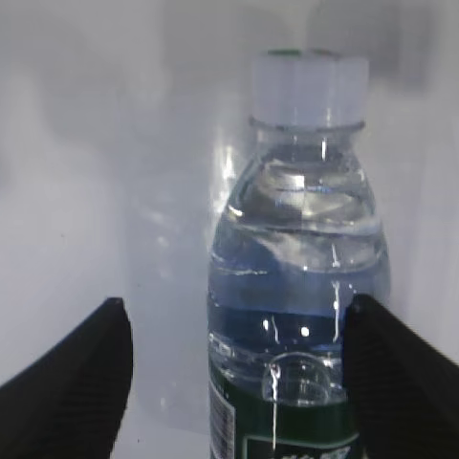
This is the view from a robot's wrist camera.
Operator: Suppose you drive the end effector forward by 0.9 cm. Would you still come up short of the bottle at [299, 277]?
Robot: Yes
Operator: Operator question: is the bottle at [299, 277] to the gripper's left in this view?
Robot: No
